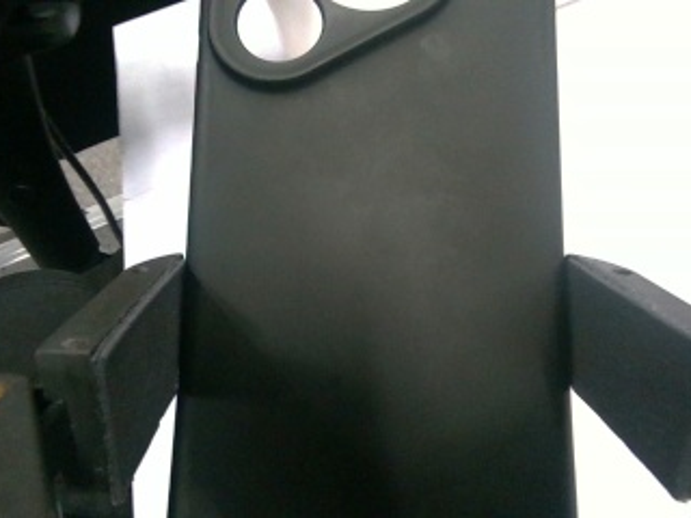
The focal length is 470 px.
Find the real distance, not the image one, between pixel (540,488) and pixel (318,497). (in cm)
Answer: 3.9 centimeters
What's the camera's distance to pixel (644,475)? (in cm)
Answer: 15.3 centimeters
Distance of pixel (612,199) from the lens? (in cm)
Answer: 22.0 centimeters
From where this photo was taken, how far away is pixel (350,413)? (in cm)
Answer: 8.3 centimeters
Which object lies further away from the lens, pixel (540,488) or pixel (9,93)?
Answer: pixel (9,93)
